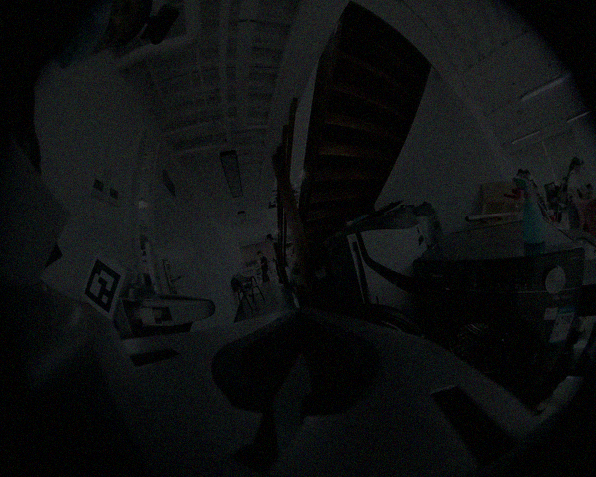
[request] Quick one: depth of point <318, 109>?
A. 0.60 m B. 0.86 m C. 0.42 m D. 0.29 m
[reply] B
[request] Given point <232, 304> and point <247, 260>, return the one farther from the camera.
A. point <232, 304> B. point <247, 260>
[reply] B
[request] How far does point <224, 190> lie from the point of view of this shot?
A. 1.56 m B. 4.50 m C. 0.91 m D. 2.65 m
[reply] D
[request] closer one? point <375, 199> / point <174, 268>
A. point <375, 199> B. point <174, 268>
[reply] B
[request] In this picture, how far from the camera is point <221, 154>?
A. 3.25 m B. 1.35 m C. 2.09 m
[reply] B
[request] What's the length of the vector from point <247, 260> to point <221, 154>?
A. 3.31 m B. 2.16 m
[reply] A
